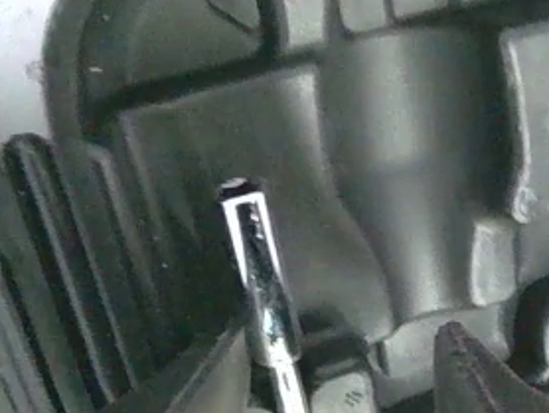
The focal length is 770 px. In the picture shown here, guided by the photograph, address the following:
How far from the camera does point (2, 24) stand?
0.139 meters

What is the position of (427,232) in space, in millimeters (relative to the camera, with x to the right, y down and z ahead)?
(31, 5, 151)

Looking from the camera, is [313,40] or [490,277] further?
[490,277]

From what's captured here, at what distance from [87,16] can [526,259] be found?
10.2 centimetres

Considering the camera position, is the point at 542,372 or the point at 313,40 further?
the point at 542,372

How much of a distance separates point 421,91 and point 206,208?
0.151 feet

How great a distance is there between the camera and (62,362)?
133 mm

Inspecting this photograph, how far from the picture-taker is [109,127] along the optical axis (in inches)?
5.02

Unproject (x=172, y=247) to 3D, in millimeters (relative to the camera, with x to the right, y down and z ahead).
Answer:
(-17, 7, 134)

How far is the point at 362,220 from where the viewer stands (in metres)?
0.148

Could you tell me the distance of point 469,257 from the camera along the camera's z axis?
6.06 inches

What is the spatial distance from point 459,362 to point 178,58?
0.229ft

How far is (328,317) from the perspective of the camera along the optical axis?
0.146 m

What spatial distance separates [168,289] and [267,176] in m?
0.026

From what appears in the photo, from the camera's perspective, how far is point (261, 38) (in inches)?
5.41

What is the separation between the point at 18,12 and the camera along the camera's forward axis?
139 millimetres

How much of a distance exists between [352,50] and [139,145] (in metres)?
0.042

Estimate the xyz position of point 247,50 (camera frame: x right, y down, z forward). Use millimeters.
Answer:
(-4, -27, 138)

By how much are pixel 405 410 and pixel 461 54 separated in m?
0.073

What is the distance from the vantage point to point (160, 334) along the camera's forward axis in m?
0.135
